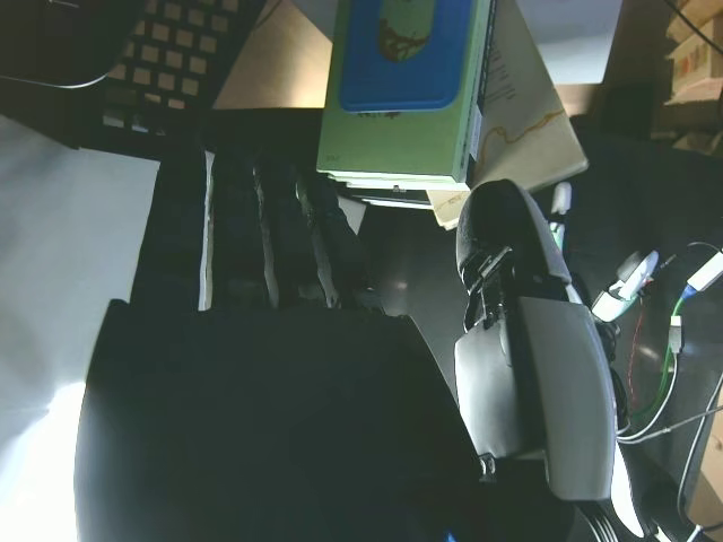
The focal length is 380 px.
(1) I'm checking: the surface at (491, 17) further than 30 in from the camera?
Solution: No.
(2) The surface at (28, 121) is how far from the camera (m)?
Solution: 0.336 m.
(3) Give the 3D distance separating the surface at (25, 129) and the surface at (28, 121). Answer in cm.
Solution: 0.8 cm.
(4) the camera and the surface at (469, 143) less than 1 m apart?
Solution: Yes.
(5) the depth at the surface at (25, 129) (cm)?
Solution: 33.7 cm.
